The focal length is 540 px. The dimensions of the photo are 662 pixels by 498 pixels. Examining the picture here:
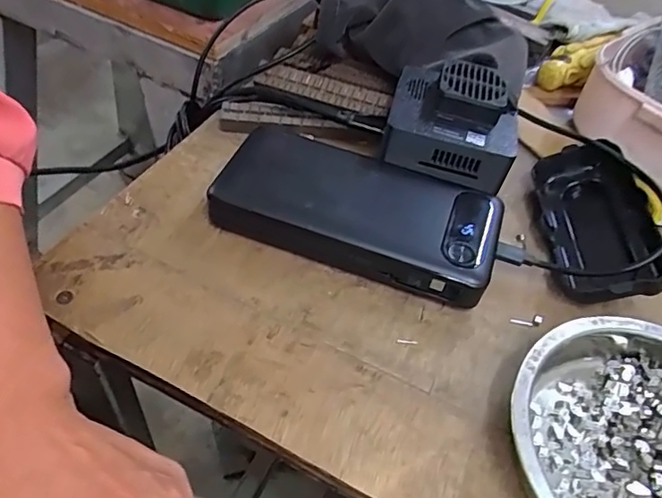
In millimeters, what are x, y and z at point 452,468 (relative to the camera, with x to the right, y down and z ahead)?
(51, 93, 229)

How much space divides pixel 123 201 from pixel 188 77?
0.251 metres

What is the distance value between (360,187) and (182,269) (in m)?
0.104

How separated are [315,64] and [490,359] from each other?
0.818 feet

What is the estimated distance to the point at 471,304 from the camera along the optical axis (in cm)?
27.5

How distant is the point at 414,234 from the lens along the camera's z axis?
279 mm

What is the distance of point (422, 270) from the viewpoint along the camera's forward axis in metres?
0.269

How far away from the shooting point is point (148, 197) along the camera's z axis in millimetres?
309

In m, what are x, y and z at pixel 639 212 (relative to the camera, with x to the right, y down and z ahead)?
(0.170, -0.020, 0.299)

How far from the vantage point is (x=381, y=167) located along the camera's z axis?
31.0cm

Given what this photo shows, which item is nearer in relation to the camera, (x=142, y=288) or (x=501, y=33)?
(x=142, y=288)

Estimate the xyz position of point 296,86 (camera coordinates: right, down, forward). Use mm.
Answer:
(-24, -114, 379)

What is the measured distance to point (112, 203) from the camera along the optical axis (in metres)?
0.309

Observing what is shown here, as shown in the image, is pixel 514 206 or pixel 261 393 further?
pixel 514 206

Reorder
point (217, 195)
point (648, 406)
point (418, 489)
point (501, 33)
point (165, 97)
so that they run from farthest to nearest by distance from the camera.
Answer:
point (165, 97) > point (501, 33) > point (217, 195) > point (648, 406) > point (418, 489)

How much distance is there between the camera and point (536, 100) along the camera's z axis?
407 mm

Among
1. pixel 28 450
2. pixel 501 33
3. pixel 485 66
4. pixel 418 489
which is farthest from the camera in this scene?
pixel 501 33

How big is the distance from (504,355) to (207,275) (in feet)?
0.509

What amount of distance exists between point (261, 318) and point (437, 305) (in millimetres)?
90

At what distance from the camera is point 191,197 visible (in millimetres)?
313

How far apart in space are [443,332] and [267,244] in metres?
0.104

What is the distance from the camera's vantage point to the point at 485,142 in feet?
0.992

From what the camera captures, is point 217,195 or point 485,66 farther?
point 485,66
